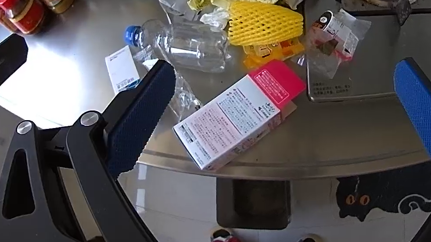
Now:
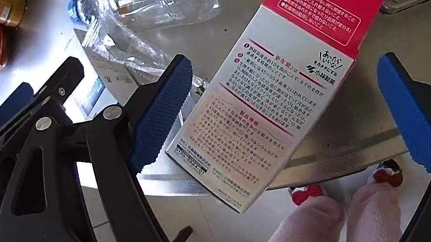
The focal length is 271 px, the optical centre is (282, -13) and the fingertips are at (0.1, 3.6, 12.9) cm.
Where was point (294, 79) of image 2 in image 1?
[251, 110]
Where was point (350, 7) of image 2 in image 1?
[286, 89]
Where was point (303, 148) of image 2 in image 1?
[243, 157]
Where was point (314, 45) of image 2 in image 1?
[264, 99]
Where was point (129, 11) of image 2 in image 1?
[174, 52]
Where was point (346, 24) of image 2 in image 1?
[282, 95]
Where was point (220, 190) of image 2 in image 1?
[196, 153]
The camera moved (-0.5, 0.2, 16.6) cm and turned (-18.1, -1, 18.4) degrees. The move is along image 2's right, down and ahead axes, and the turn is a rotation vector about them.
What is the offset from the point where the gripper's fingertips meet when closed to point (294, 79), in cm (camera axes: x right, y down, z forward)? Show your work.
Match in image 1: (251, 110)
Lens distortion: too large to triangulate
Estimated depth ≈ 12.7 cm
Right of the camera ≈ 0.6 cm
Down from the camera ≈ 4.5 cm
From the fingertips = (right, down, depth) − fingertips = (0.6, 4.5, 12.7) − (0.1, 3.6, 12.9) = (0.5, 0.9, -0.2) cm
Between the fingers? yes
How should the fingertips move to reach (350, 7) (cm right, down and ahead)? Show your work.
Match in image 1: (286, 89)
Lens distortion: too large to triangulate
Estimated depth ≈ 13.4 cm
Right of the camera = (x − centre x) × depth / focal length = (350 − 282) × 13.4 / 271 = 3.4 cm
Down from the camera = (y − centre y) × depth / focal length = (7 − (-13)) × 13.4 / 271 = 1.0 cm
From the fingertips = (right, down, depth) − fingertips = (3.4, 1.0, 13.4) − (0.1, 3.6, 12.9) = (3.3, -2.6, 0.5) cm
Between the fingers? no
